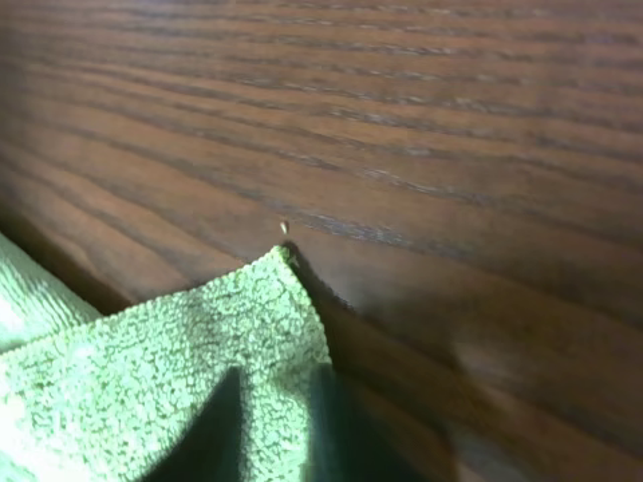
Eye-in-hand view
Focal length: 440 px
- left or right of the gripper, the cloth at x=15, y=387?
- left
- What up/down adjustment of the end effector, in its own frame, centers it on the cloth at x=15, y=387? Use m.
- 0.05m down
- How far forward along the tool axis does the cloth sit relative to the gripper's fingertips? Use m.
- 0.05m
